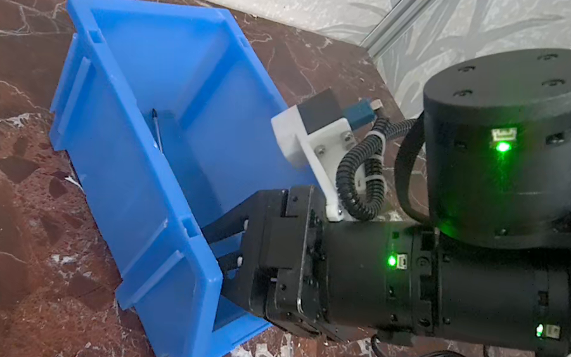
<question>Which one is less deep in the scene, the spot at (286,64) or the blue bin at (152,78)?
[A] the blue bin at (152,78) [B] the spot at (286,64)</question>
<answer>[A] the blue bin at (152,78)</answer>
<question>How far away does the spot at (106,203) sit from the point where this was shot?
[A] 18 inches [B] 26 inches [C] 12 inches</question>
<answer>[C] 12 inches</answer>
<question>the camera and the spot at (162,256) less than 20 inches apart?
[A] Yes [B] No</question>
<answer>[A] Yes</answer>
